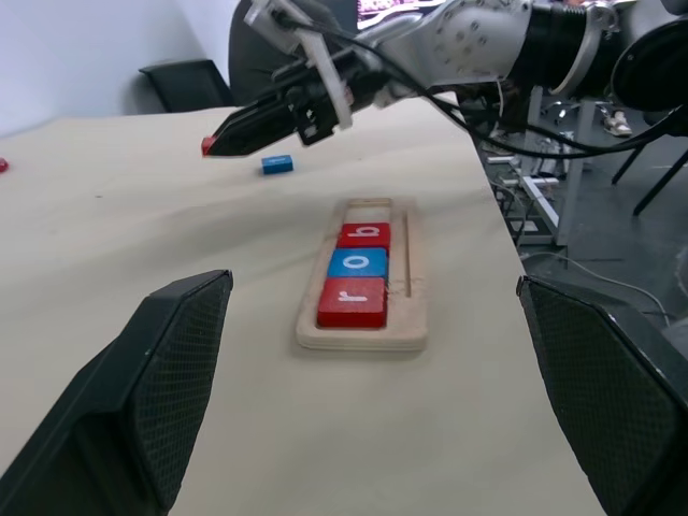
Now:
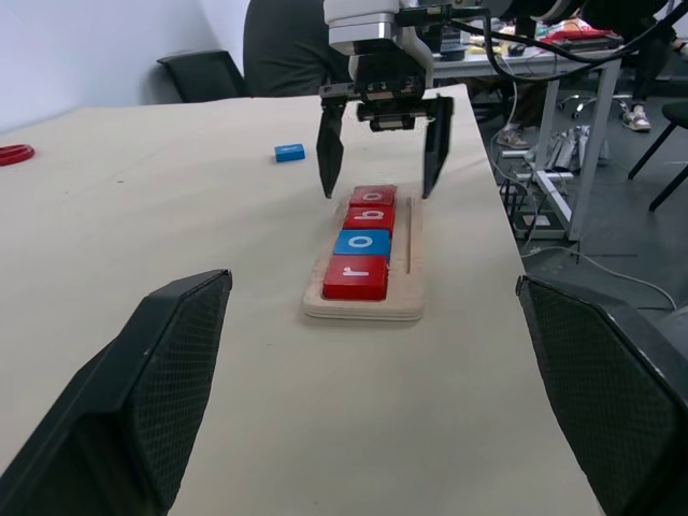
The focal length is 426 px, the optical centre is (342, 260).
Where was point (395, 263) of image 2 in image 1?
[394, 286]
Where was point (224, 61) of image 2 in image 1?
[208, 70]
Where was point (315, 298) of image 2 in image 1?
[309, 327]
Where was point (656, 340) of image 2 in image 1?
on the gripper
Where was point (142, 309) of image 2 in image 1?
on the gripper
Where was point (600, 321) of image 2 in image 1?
on the gripper
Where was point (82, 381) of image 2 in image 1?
on the gripper
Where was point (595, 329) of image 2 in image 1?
on the gripper
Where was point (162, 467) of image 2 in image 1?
on the gripper
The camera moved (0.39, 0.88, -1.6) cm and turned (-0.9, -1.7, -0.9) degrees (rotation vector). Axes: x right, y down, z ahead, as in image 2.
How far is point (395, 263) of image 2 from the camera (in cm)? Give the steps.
Match in image 1: (394, 286)
Lens distortion: small
Corrected for the turn = (394, 286) rotated by (0.9, 1.7, 0.9) degrees = (406, 280)
Parallax in y = 280 − 263 = 17 px
Pixels from centre = 280 − 260 = 20 px
Depth = (focal length × move down − pixels from centre × move ahead) ÷ parallax = (426 × 0.88 − 20 × (-1.6)) ÷ 17 = (374.88 − (-32)) ÷ 17 = 406.88 ÷ 17 = 23.9 cm
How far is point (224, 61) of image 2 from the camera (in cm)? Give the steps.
Match in image 1: (208, 70)
Lens distortion: small
Corrected for the turn = (208, 70) rotated by (0.9, 1.7, 0.9) degrees = (224, 62)
Parallax in y = 62 − 61 = 1 px, too small to triangulate
Depth by eye ≈ 107.2 cm
